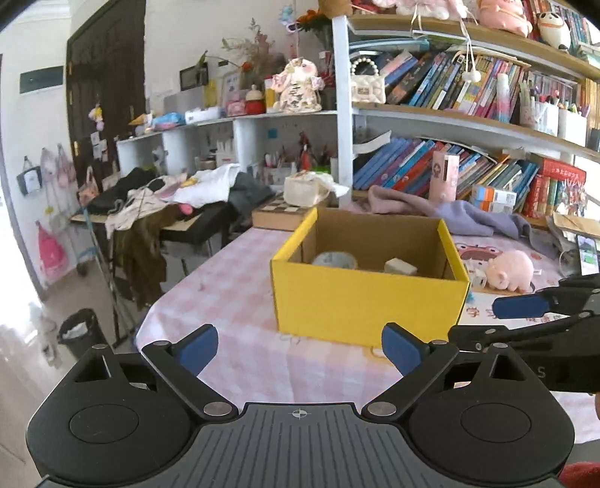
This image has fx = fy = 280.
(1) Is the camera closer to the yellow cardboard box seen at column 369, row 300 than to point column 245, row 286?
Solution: yes
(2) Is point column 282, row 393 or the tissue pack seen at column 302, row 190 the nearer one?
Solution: point column 282, row 393
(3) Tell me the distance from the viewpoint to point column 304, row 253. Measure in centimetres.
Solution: roughly 45.6cm
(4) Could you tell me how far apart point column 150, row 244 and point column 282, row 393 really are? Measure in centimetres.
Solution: roughly 59.7cm
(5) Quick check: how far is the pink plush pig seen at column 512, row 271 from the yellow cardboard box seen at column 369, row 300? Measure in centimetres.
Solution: roughly 31.9cm
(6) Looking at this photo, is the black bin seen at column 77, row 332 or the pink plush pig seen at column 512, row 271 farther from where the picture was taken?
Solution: the black bin
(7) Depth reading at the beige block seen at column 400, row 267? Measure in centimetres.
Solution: roughly 45.3cm
